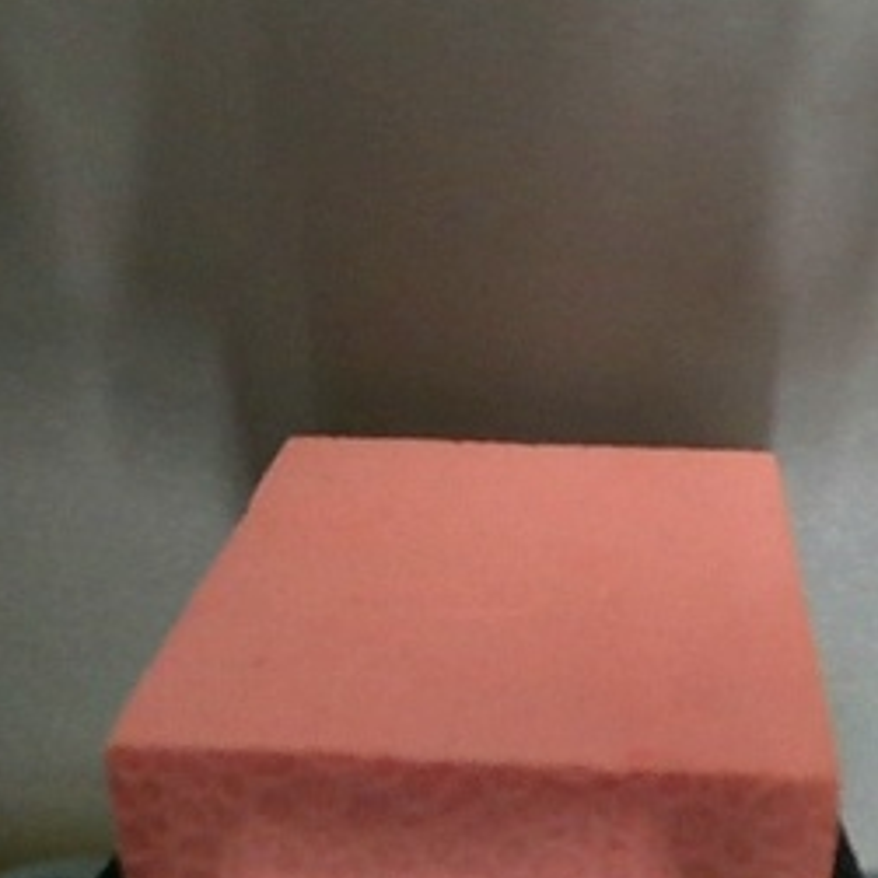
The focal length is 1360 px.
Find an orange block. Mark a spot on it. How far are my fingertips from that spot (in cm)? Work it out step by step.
Where the fingertips would meet: at (510, 838), depth ≈ 16.4 cm
Orange block: at (470, 750), depth ≈ 10.8 cm
Forward = object depth − fingertip depth = 10.8 − 16.4 = -5.6 cm
Right of the fingertips ≈ 0.0 cm
Down from the fingertips ≈ -2.8 cm
Distance = √(forward² + right² + down²) = √((-5.6)² + 0.0² + (-2.8)²) = 6.3 cm
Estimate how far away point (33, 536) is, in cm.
18.4
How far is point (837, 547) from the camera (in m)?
0.181
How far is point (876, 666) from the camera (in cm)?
18.8
